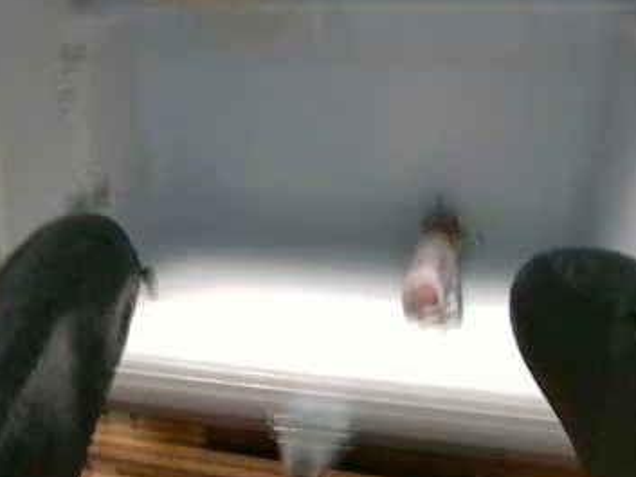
[INFO] distance the surface at (x=177, y=150) to the bottle located at (x=429, y=272) (cm): 23
[INFO] lens-to-bottle located at (x=429, y=272) distance (cm): 45
[INFO] the surface at (x=4, y=362)-the surface at (x=110, y=254) closer to camera: surface at (x=4, y=362)
[INFO] farther of the surface at (x=321, y=373) and the surface at (x=29, y=328): surface at (x=321, y=373)
